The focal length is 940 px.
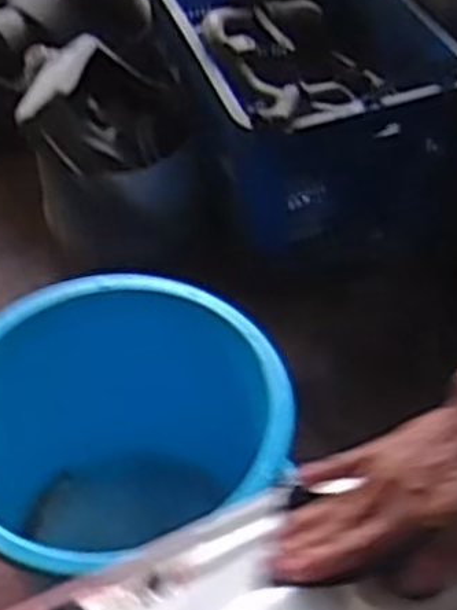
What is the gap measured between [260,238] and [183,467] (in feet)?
1.303

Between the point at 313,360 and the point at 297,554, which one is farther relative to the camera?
the point at 313,360

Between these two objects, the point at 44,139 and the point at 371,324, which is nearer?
the point at 44,139

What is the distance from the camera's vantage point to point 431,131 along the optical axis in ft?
4.761

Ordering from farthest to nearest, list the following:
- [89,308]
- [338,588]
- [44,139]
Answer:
[44,139] > [89,308] > [338,588]

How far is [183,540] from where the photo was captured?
58.4 cm

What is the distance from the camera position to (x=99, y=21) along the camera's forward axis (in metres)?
1.688

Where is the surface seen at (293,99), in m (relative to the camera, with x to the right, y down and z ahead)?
(0.091, -0.288, 1.310)

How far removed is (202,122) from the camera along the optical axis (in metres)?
1.430

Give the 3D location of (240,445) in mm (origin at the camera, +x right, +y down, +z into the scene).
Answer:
(16, 181, 1240)

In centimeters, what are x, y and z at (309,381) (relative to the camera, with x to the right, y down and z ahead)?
(13.1, 12.1, 153.8)

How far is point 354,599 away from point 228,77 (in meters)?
0.986

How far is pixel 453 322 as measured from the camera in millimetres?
1571

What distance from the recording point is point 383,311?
5.100 ft

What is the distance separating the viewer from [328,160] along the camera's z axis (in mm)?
1429

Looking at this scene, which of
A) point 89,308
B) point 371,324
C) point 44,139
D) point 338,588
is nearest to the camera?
point 338,588

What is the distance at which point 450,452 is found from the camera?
53.8 cm

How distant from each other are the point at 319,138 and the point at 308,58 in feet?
0.832

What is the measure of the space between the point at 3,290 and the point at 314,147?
561mm

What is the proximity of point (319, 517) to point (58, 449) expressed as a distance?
675 mm

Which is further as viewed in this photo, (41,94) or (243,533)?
(41,94)

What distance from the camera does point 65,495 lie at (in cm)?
122.1

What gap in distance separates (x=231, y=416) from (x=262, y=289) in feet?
1.081
